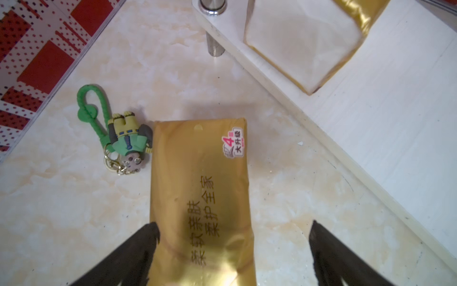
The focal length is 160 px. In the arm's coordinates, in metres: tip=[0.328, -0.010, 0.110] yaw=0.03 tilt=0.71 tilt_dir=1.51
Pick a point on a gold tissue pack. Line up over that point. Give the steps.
Gold tissue pack: at (200, 213)
Spot straight below the gripper: (228, 221)
Error right in the picture ≈ -0.020 m
Error up in the picture ≈ 0.006 m
Picture right, in the arm's axes = (cos(yaw), sin(yaw)) = (cos(0.03), sin(0.03)) = (1.000, 0.030)
Picture up, in the arm's axes = (-sin(yaw), cos(yaw)) = (-0.030, 1.000)
Move = error right × picture right + error up × picture up = -0.020 × (1.000, 0.030) + 0.006 × (-0.030, 1.000) = (-0.020, 0.005) m
New position = tip + move = (0.328, -0.010) + (-0.020, 0.005) = (0.308, -0.005) m
Length of the move = √((-0.020)² + 0.005²) = 0.021 m
Already lined up (within 0.02 m)? 0.021 ≥ 0.02, so no
